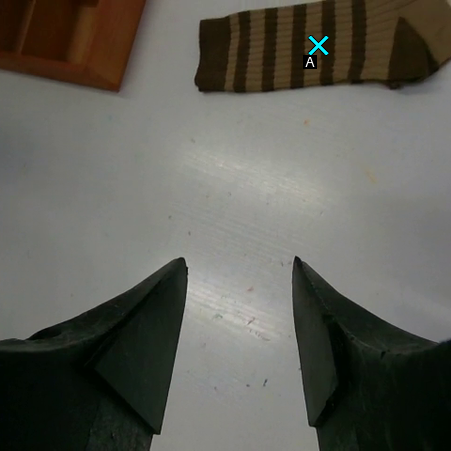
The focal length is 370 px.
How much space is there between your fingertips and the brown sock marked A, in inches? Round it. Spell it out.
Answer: nine inches
